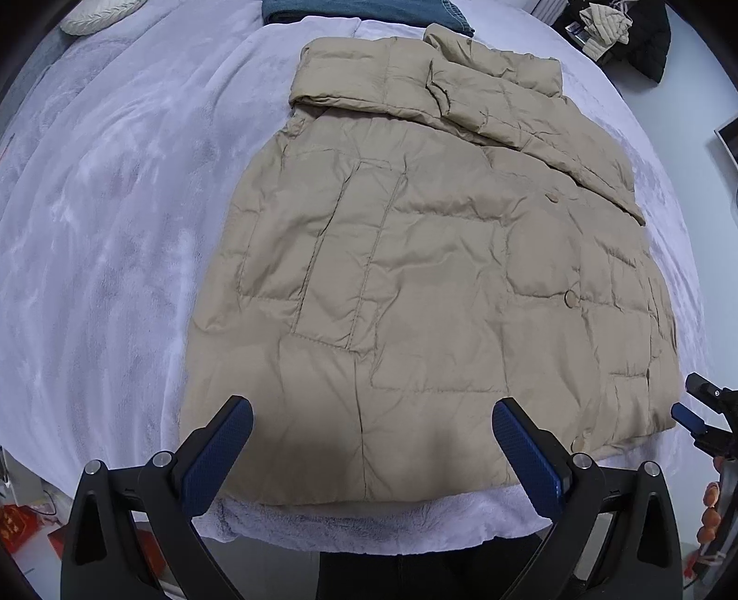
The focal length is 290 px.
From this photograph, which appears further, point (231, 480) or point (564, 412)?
point (564, 412)

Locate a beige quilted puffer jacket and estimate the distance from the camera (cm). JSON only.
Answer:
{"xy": [428, 258], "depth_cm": 20.0}

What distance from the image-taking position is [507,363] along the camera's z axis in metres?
0.182

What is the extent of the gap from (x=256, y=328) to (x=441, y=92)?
29.7 cm

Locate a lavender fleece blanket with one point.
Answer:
[103, 222]

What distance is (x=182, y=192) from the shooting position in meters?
0.202

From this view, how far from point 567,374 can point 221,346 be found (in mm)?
243

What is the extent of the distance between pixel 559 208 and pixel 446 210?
128 millimetres

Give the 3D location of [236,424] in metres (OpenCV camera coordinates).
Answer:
(-0.048, 0.044, 0.089)

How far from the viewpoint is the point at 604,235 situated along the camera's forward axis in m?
0.226

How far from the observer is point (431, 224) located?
20.7 cm

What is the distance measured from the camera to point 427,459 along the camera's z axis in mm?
155

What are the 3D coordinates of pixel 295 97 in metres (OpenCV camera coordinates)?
(-0.069, -0.194, 0.219)

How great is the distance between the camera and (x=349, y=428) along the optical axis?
0.159 m

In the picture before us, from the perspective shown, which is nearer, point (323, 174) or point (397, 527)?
point (397, 527)

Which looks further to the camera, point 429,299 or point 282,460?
point 429,299

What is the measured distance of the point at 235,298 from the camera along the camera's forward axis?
0.566 ft

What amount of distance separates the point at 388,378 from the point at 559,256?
17.8 centimetres

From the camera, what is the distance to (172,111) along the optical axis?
213 millimetres
